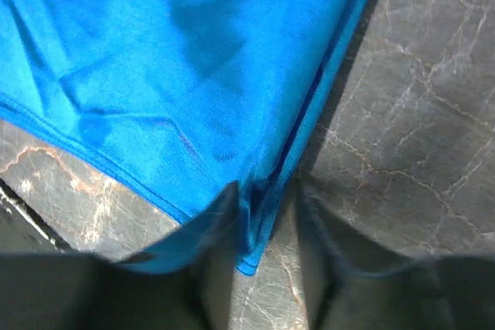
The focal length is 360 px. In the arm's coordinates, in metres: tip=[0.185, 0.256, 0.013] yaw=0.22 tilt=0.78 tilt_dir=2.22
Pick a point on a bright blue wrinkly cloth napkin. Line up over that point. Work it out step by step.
Bright blue wrinkly cloth napkin: pixel (155, 55)
Spot straight below the gripper: (269, 188)
Error right in the image ≈ -0.057 m
Error up in the image ≈ 0.056 m
Image right, in the arm's axes = (cos(yaw), sin(yaw)) = (cos(0.22), sin(0.22)) = (0.976, 0.218)
Image up, in the arm's axes = (-sin(yaw), cos(yaw)) = (-0.218, 0.976)
Move = error right · image right + error up · image up = -0.057 · (0.976, 0.218) + 0.056 · (-0.218, 0.976) = (-0.068, 0.042) m
Goal = tip + move = (0.185, 0.256) + (-0.068, 0.042) = (0.117, 0.298) m
Length of the move = √((-0.068)² + 0.042²) = 0.080 m
Lined up already (within 0.02 m)? 0.080 ≥ 0.02, so no
